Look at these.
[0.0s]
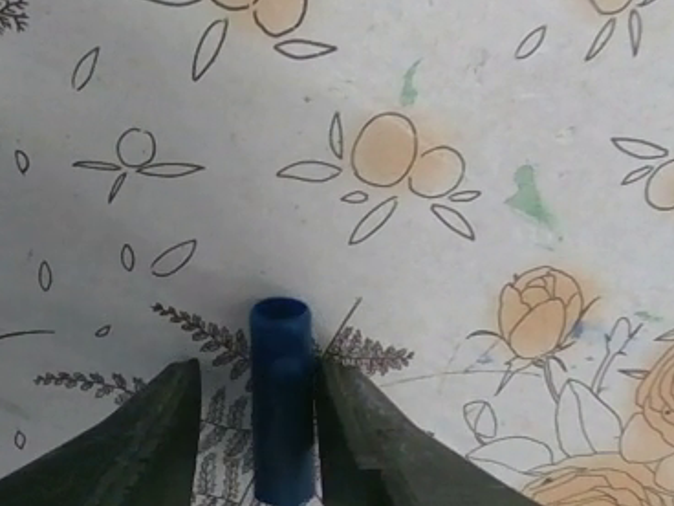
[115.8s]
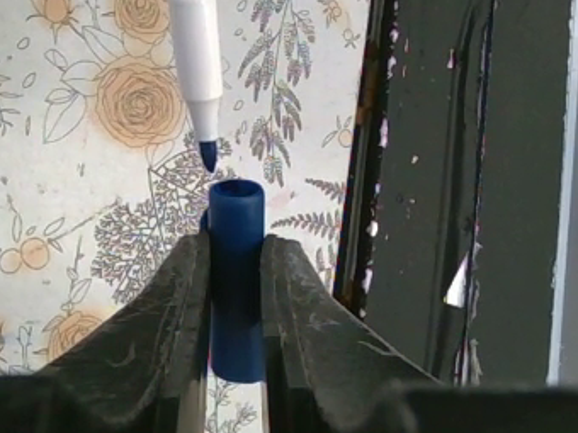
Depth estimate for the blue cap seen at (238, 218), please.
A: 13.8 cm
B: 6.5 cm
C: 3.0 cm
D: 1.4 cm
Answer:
A: 13.8 cm
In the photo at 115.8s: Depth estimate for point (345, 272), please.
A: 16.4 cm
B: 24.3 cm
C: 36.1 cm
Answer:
C: 36.1 cm
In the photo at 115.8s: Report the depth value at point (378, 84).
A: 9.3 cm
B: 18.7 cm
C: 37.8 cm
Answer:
C: 37.8 cm
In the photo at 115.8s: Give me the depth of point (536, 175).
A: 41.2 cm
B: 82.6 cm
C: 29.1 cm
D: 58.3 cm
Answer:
A: 41.2 cm
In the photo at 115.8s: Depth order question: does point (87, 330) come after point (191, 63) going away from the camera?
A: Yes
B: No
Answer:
A: Yes
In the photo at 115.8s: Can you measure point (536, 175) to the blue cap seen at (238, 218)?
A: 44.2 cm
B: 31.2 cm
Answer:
B: 31.2 cm
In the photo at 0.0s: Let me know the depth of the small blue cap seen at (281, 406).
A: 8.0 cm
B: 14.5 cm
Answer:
B: 14.5 cm
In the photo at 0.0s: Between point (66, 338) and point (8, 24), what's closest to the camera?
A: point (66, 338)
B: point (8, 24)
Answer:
B: point (8, 24)
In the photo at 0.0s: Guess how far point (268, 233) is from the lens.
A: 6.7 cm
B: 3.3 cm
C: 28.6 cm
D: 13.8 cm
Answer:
D: 13.8 cm
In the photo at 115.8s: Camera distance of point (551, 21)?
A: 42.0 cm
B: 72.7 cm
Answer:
A: 42.0 cm
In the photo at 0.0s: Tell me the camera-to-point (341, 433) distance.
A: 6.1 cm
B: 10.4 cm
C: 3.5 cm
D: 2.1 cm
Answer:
B: 10.4 cm
